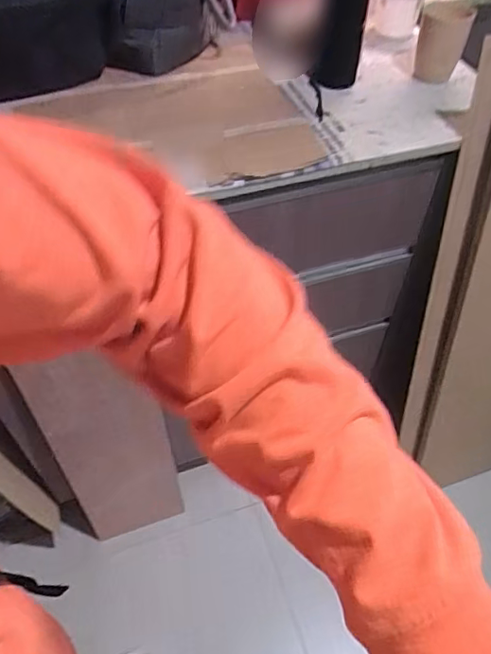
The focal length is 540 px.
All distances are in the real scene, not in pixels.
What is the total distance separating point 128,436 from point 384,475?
2.756 feet

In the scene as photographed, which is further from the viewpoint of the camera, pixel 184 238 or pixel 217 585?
pixel 217 585

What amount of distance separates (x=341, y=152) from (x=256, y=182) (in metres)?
0.138

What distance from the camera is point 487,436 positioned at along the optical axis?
51.52 inches

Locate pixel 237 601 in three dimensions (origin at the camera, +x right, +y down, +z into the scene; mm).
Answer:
(-18, 644, 1259)

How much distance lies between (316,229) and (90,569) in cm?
97.2

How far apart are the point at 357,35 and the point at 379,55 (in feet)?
0.647

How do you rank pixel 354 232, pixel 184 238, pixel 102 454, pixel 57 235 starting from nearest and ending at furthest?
pixel 57 235
pixel 184 238
pixel 354 232
pixel 102 454

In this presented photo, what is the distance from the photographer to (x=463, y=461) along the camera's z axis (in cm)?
136.6

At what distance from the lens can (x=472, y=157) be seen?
0.805 m

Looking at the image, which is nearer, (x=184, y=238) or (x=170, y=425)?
(x=184, y=238)

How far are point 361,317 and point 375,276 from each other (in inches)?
4.67

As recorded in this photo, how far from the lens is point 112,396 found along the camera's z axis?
3.019ft

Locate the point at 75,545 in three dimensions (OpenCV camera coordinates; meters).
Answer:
(-0.405, 0.521, 1.289)

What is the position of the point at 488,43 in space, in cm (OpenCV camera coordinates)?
(31.4, -36.6, 69.2)

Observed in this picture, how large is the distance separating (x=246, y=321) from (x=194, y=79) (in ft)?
2.496

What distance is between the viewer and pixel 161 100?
33.30 inches

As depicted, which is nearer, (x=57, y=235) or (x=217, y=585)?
(x=57, y=235)

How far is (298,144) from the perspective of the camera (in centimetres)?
77.5

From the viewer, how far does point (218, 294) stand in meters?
0.233

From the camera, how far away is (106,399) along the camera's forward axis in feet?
3.035

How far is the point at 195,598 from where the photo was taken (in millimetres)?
1267

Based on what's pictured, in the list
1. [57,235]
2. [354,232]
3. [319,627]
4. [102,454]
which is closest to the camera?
[57,235]
